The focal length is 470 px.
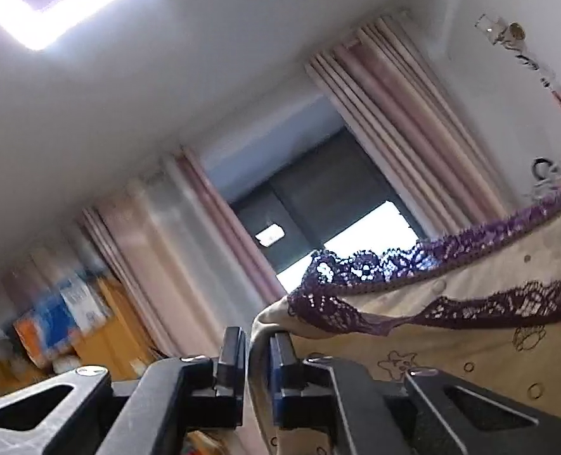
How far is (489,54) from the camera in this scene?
8.263 ft

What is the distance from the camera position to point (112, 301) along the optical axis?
8.114 feet

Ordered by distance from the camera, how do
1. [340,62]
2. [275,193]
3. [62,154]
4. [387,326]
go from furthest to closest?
[275,193], [340,62], [62,154], [387,326]

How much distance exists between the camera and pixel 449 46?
2840 millimetres

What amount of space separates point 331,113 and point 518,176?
1419 mm

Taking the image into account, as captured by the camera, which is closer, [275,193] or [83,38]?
[83,38]

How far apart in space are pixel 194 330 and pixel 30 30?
1875mm

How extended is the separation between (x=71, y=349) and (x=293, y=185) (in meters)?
2.103

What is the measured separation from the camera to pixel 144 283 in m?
2.794

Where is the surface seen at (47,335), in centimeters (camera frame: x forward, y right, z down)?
(244.9, -133.0, 62.2)

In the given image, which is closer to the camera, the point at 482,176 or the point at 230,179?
the point at 482,176

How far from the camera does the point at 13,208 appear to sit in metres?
2.501

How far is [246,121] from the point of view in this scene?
3093 millimetres

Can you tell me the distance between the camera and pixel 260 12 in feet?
7.679

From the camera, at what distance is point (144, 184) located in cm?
296.5

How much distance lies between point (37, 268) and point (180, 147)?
1.299 metres

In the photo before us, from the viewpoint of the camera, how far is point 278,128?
3.166 m

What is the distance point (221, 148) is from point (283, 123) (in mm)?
447

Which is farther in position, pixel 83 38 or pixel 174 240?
pixel 174 240

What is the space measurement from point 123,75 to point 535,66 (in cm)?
207.9

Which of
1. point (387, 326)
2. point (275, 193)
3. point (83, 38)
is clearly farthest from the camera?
point (275, 193)

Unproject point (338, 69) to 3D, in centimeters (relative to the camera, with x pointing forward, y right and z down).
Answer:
(292.8, 38.1, -101.0)

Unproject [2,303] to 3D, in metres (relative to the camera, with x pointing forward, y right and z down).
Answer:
(2.938, -1.962, 0.544)
